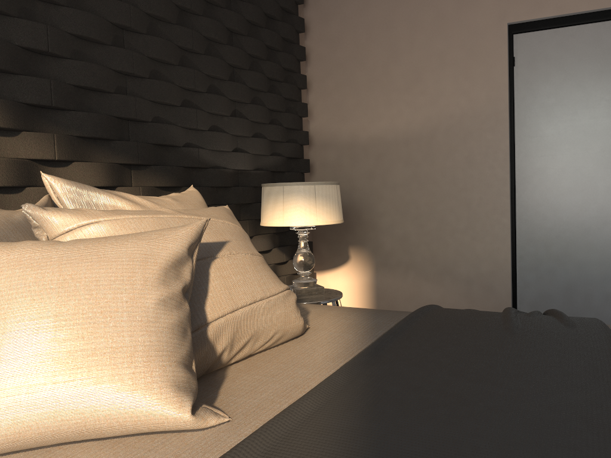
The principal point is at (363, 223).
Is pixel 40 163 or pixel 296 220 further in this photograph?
pixel 296 220

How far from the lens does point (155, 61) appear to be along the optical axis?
8.12 ft

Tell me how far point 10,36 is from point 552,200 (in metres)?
2.92

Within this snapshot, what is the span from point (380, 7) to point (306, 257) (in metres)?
1.93

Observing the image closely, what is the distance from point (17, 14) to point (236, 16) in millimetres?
1333

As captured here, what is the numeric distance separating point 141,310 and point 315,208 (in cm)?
179

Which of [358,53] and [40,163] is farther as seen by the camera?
[358,53]

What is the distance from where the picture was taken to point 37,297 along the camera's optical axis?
92 cm

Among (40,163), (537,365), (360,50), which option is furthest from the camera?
(360,50)

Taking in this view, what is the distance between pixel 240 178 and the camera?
10.2 ft

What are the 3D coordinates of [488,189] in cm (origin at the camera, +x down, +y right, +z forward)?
(-23, 83, 346)

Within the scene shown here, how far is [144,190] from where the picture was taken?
93.2 inches

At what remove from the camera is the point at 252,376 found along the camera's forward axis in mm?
1233

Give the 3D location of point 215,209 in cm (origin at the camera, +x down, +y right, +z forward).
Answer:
(-4, -45, 158)

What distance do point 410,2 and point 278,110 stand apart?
1180 millimetres

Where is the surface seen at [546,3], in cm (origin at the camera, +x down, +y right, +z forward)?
(-136, 114, 324)

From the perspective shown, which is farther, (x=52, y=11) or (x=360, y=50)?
(x=360, y=50)

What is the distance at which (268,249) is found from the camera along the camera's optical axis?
329cm

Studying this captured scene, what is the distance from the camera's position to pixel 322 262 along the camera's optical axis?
400cm

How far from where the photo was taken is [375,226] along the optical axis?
12.5 feet

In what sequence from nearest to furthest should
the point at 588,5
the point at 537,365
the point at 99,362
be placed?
the point at 99,362 → the point at 537,365 → the point at 588,5

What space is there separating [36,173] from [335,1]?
2.57m

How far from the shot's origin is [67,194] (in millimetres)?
1511
